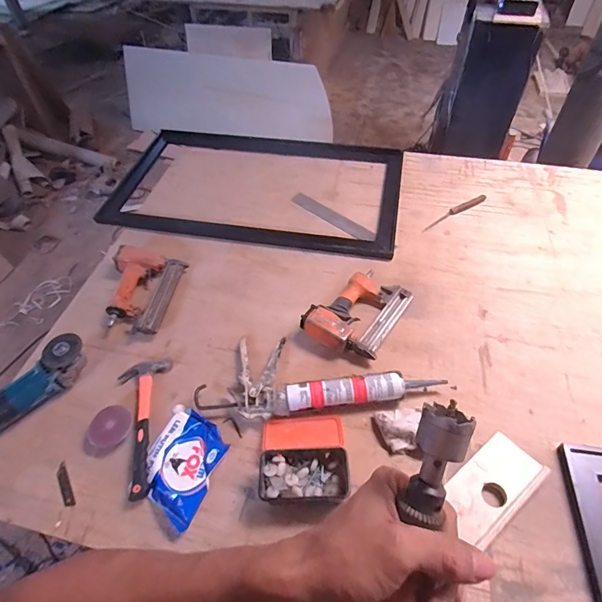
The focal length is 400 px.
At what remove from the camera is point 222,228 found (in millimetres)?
1082

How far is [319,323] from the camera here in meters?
0.818

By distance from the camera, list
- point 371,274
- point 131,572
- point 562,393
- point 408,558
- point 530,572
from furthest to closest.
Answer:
point 371,274, point 562,393, point 530,572, point 131,572, point 408,558

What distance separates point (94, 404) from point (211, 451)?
0.267m

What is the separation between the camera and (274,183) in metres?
1.181

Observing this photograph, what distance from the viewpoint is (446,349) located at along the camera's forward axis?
0.832 m

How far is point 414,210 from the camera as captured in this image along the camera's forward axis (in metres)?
1.079

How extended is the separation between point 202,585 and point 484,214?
41.29 inches

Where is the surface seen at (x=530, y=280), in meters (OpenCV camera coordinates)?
(0.529, -0.046, 0.919)

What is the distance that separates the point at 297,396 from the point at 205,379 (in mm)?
200

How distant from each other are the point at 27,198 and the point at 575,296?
2.609 metres

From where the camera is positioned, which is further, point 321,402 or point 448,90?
point 448,90

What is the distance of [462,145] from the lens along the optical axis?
200.3cm

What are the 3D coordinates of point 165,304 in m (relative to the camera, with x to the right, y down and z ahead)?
(-0.309, 0.008, 0.904)

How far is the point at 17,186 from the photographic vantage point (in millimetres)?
2283

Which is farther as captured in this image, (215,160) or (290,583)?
(215,160)

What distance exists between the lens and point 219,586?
0.870 ft

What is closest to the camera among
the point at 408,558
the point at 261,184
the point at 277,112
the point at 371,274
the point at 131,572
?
the point at 408,558

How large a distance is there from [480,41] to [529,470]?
1686 mm

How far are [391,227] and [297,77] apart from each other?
1.714 meters

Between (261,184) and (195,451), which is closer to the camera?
(195,451)

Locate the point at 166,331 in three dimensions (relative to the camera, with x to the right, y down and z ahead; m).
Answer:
(-0.296, 0.067, 0.875)

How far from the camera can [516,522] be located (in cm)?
61.9
